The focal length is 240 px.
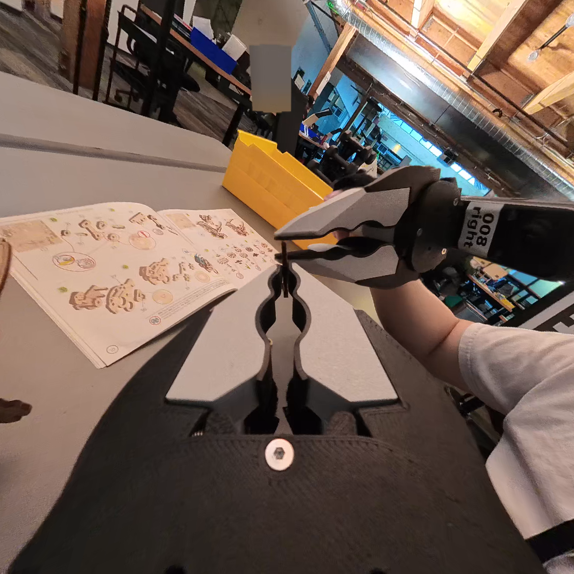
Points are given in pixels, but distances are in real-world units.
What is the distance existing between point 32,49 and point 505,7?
5.518m

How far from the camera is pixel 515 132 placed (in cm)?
427.6

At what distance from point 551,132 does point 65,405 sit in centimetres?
642.1

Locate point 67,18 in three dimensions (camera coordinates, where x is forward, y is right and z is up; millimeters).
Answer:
(1798, -1638, 2004)

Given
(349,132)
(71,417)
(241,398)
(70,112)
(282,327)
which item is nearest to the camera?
(241,398)

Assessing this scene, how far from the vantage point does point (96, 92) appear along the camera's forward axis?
1.648 metres

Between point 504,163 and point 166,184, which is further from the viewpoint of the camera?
point 504,163

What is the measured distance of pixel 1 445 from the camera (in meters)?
0.108

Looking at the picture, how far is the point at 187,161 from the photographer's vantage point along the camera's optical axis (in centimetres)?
46.5

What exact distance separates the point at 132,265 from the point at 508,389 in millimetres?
447

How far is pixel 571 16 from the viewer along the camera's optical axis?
2.561 meters

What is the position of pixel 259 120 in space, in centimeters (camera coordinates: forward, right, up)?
(371.8, -42.7, 256.8)

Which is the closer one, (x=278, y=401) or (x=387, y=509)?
(x=387, y=509)

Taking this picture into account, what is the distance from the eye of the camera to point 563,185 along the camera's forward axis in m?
4.224

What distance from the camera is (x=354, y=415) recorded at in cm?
6.2

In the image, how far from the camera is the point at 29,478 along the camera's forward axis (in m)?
0.106

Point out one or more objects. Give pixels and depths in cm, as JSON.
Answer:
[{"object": "yellow bin", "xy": [273, 180], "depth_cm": 43.9}, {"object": "grey table", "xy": [93, 124], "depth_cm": 35.5}, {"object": "open instruction booklet", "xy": [124, 264], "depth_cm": 20.3}]

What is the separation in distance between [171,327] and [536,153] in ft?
21.321
